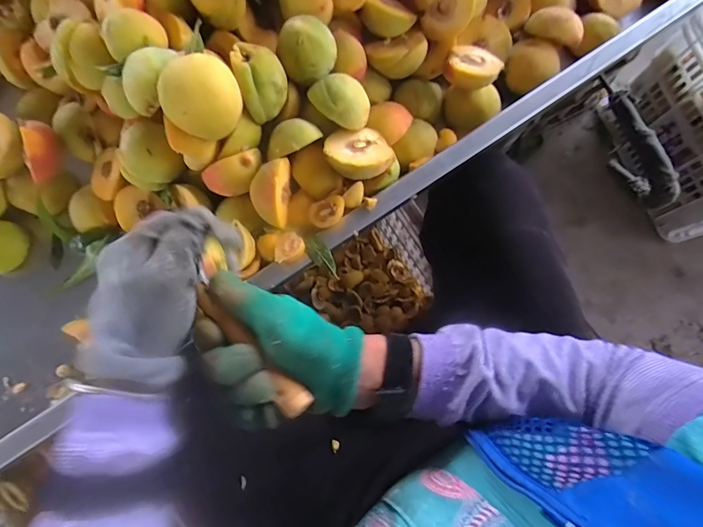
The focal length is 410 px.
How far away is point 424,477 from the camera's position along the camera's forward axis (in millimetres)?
289

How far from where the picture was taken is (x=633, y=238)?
2.995ft

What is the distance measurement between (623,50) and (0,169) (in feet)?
2.124

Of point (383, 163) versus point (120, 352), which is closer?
point (120, 352)

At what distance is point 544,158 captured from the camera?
0.957 m

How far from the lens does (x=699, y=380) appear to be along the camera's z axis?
10.03 inches

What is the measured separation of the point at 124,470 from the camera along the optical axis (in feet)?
0.810

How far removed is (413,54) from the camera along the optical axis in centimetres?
42.3

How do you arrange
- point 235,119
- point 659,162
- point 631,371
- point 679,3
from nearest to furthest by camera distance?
point 631,371, point 235,119, point 679,3, point 659,162

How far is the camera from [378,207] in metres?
0.406

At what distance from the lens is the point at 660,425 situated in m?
0.244

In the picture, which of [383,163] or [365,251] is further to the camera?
[365,251]

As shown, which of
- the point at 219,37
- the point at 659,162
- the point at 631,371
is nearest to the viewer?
the point at 631,371

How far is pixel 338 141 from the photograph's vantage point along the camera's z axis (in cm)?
39.7

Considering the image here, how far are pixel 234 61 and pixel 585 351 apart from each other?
0.374 meters

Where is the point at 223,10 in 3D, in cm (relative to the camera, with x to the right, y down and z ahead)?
(-12.0, -23.6, 37.9)

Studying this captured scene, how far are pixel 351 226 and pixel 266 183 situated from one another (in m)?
0.092

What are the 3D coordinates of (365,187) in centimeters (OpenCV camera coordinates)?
(1.4, -7.6, 40.7)

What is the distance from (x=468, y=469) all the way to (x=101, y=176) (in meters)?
0.438

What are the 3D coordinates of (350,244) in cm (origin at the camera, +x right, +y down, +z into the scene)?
(-0.2, -3.8, 82.7)

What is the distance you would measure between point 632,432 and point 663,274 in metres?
0.819

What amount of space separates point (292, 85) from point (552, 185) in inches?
31.22

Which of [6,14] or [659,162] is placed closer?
[6,14]
